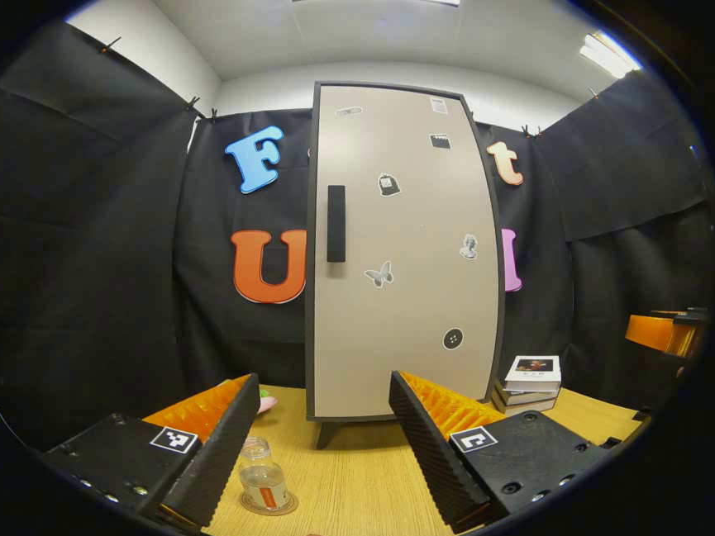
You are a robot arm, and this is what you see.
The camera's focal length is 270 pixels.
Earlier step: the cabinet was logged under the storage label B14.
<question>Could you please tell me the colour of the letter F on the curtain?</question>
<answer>Blue</answer>
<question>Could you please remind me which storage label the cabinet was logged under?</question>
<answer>B14</answer>
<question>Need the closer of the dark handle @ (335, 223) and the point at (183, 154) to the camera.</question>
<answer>The dark handle @ (335, 223)</answer>
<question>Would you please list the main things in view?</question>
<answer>Cabinet, stickers, letters, black curtains, glass bottle, books, gripper fingers</answer>
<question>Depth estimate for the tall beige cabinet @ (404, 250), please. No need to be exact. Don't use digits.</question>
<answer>Four hundred fifty-five millimetres</answer>
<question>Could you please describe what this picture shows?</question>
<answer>A gripper with black and orange fingers faces a tall cabinet with stickers on its door, standing on a wooden surface in front of black curtains hung with colourful letters.</answer>
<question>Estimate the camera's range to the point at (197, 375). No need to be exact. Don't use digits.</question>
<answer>Eight hundred fifteen millimetres</answer>
